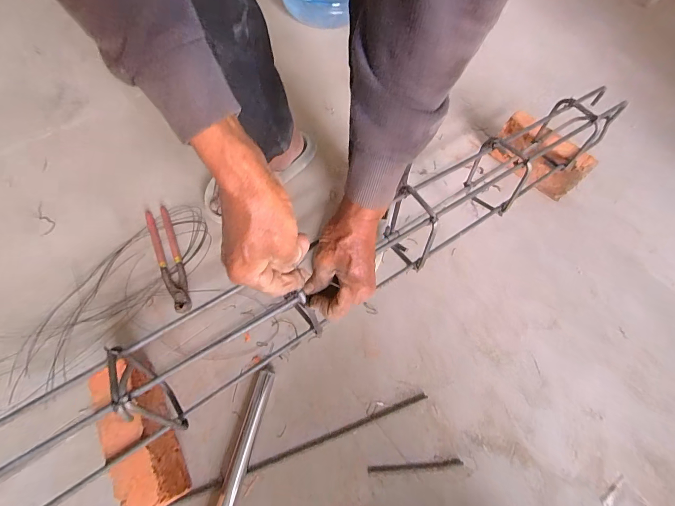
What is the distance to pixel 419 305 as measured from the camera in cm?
60.6

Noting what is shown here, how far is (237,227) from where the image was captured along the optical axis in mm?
262

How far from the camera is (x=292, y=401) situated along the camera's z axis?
20.85 inches

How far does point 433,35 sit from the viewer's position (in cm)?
22.0

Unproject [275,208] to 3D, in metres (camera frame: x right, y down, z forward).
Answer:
(-0.048, -0.035, 0.263)

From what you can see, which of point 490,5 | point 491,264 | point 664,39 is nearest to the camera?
point 490,5

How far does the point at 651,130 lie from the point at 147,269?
4.358ft

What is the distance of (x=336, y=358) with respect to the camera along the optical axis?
0.561m

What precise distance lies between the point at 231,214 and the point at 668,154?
1.151m

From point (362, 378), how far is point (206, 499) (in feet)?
0.899

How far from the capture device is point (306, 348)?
1.846 feet

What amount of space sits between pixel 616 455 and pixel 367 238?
0.530 m

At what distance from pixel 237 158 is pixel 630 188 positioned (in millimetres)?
1012

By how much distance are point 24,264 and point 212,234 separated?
0.317 metres

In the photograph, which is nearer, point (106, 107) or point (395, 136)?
point (395, 136)

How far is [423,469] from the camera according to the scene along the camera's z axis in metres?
0.494

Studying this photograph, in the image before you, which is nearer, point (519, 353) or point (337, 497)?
point (337, 497)

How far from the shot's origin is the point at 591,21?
117.0cm

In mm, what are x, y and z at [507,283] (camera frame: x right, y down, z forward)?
(331, 59, 651)

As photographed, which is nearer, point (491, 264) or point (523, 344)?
point (523, 344)

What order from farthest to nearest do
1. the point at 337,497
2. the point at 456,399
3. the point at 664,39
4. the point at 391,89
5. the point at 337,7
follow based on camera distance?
the point at 664,39 > the point at 337,7 > the point at 456,399 > the point at 337,497 > the point at 391,89

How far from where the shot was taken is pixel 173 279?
0.598 m

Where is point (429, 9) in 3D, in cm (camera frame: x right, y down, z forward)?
(5.7, -15.2, 20.9)
